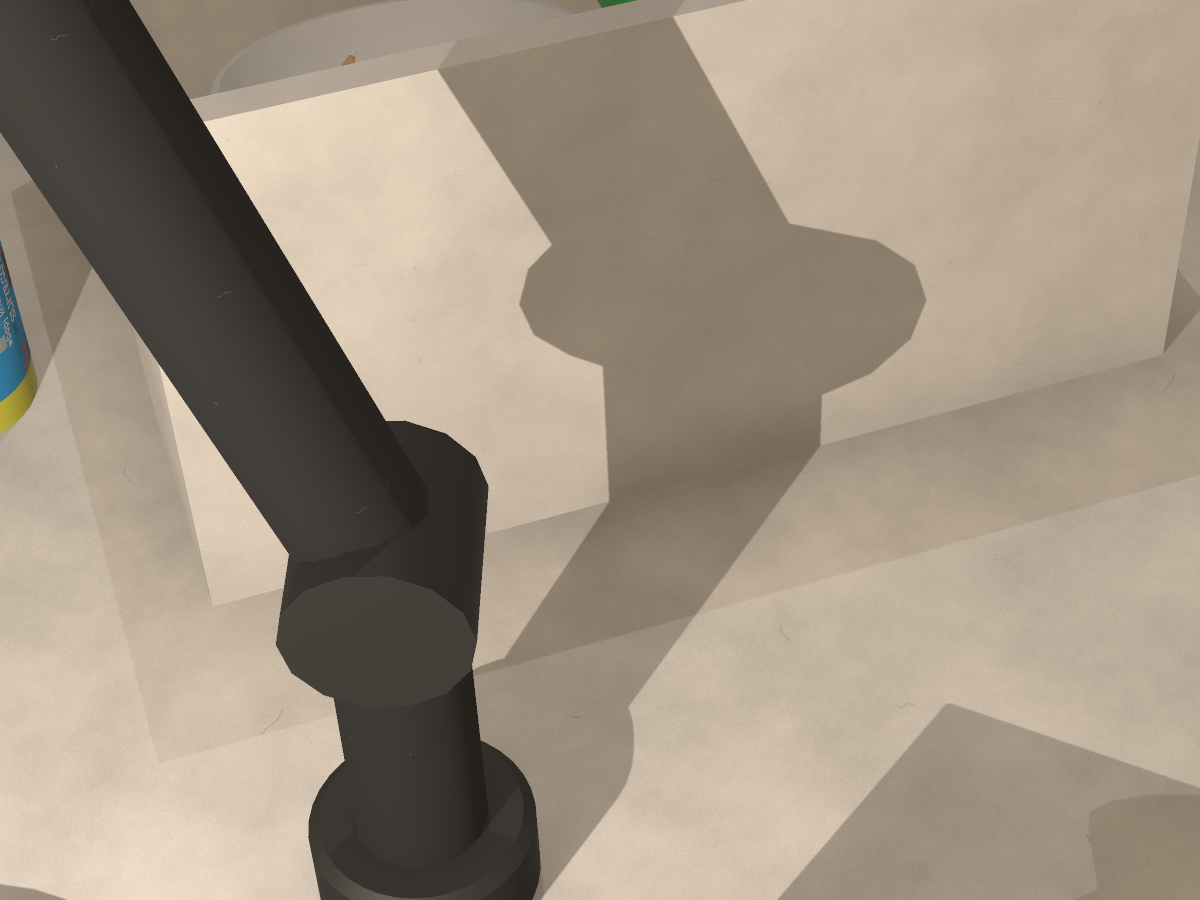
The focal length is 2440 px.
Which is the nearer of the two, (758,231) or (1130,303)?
(758,231)

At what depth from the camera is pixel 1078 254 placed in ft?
3.116

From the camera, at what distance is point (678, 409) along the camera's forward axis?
3.070 ft

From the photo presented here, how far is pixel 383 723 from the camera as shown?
74.2cm

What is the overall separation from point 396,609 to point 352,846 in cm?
14.1

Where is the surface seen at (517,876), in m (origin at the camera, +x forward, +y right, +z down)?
(0.800, -0.027, 0.140)

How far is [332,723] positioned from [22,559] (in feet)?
0.503

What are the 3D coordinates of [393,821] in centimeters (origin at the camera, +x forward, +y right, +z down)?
(77.7, -6.6, 11.8)

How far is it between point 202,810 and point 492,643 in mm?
124

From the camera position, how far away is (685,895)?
824mm

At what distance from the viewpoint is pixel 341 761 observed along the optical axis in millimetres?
870

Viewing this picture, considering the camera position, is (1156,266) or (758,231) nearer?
(758,231)

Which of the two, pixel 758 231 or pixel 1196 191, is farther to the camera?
pixel 1196 191

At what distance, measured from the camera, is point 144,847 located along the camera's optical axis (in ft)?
2.778

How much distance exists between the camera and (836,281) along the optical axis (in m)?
0.917

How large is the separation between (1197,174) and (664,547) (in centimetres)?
32.7

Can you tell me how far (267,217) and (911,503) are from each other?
0.946 ft

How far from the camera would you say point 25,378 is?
1001 millimetres

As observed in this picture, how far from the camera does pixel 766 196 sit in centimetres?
87.7

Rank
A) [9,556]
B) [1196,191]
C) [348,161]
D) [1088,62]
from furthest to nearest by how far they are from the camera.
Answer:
1. [1196,191]
2. [9,556]
3. [1088,62]
4. [348,161]

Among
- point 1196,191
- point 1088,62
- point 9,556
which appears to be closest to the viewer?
point 1088,62

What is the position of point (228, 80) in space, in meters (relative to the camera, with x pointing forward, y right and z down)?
(1.024, -0.156, -0.155)

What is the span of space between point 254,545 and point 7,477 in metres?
0.131
